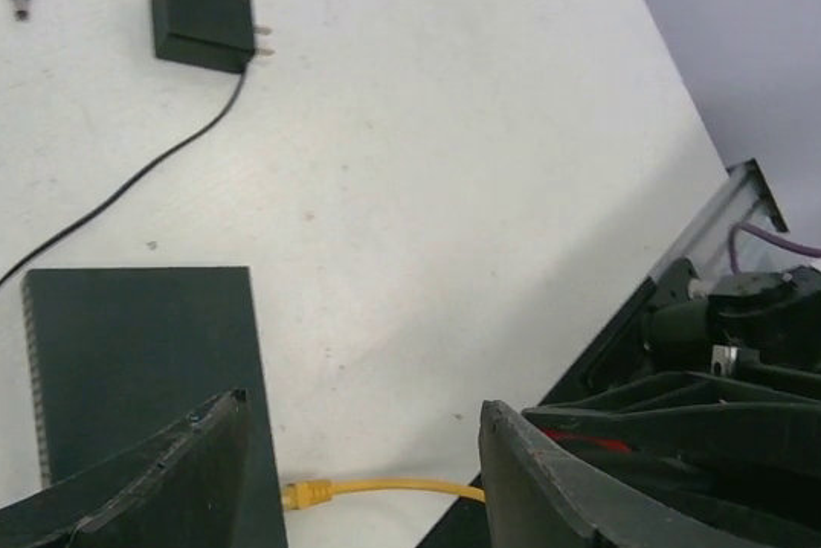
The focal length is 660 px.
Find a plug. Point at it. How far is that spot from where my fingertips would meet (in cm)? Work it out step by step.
Where the fingertips would meet: pixel (361, 410), depth ≈ 14.9 cm
Plug: pixel (205, 32), depth ≈ 33.5 cm
Forward = object depth - fingertip depth = 33.5 - 14.9 = 18.6 cm
Right of the fingertips ≈ -8.6 cm
Down from the fingertips ≈ -17.1 cm
Distance = sqrt(forward^2 + right^2 + down^2) = sqrt(18.6^2 + (-8.6)^2 + (-17.1)^2) = 26.7 cm
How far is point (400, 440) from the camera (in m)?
0.394
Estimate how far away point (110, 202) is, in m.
0.318
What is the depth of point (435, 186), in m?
0.442
